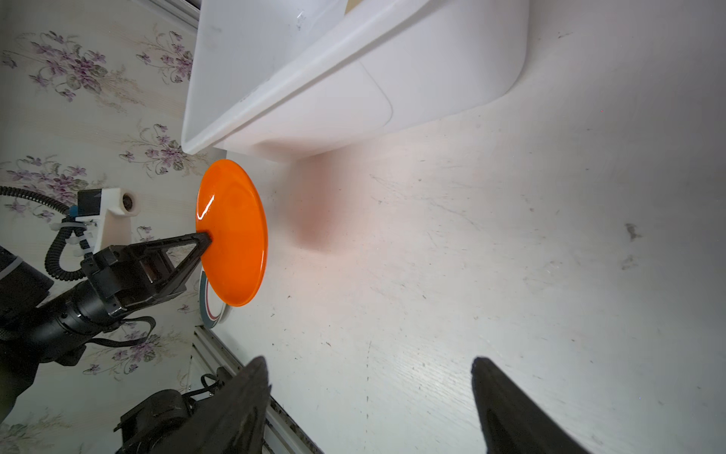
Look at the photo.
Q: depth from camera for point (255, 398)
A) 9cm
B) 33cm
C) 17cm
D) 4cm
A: A)
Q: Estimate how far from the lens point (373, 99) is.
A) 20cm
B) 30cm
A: A)
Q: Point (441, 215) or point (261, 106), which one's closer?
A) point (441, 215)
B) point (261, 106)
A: B)
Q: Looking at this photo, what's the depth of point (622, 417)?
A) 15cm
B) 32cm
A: A)
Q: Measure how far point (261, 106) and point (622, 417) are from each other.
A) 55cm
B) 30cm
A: B)
